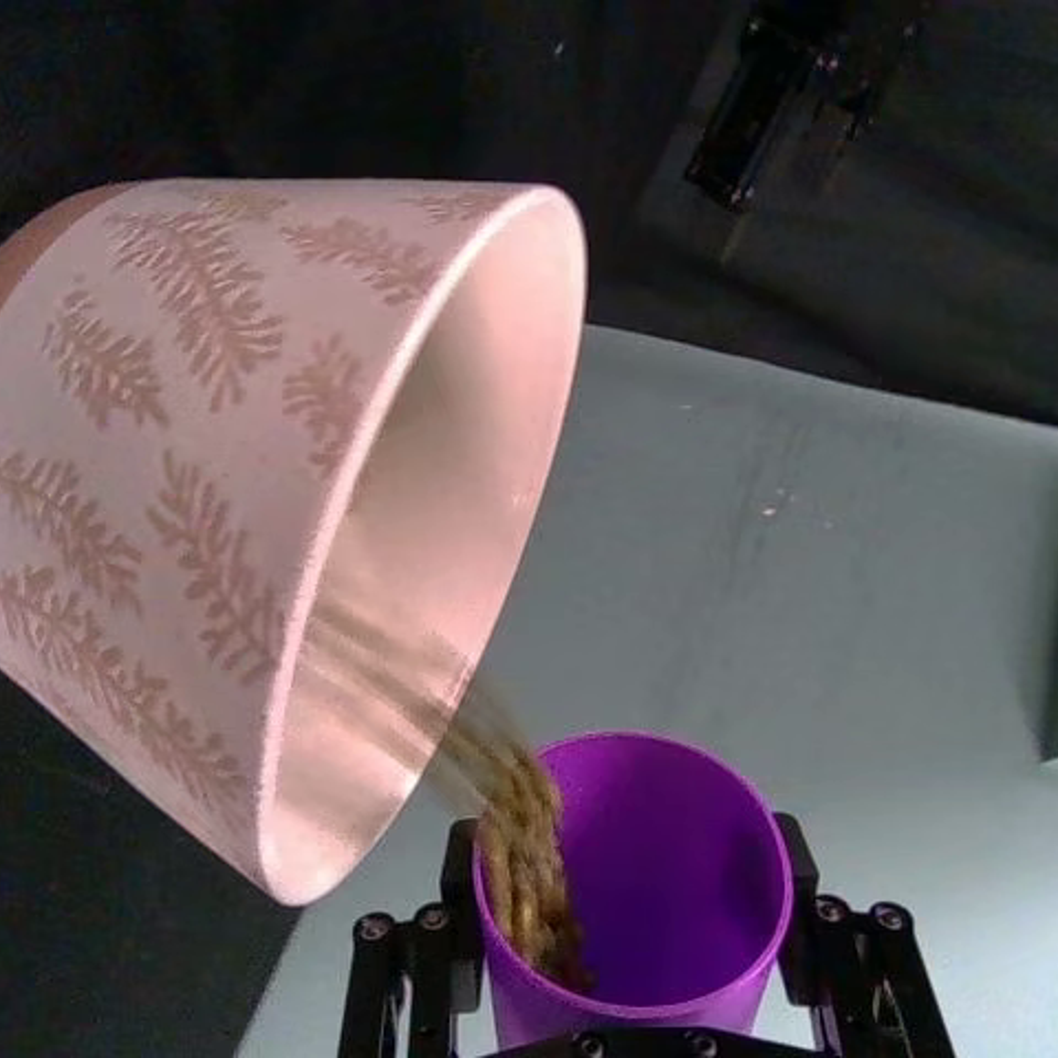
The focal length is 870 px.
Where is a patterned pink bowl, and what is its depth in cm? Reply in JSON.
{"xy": [192, 508], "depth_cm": 10.8}
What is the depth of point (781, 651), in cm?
80.1
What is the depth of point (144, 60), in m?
0.149
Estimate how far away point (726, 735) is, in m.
0.766
